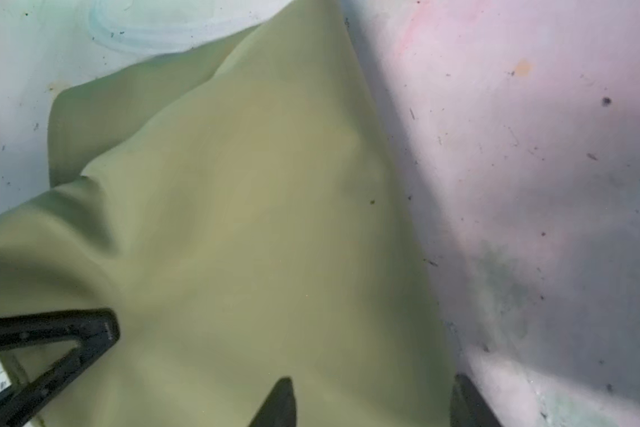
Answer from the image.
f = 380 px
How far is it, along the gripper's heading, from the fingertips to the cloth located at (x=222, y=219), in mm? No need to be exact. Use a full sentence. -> To be level with the cloth, the gripper must still advance 83 mm.
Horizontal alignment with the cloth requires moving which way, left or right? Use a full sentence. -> Measured against the claw, the cloth lies left.
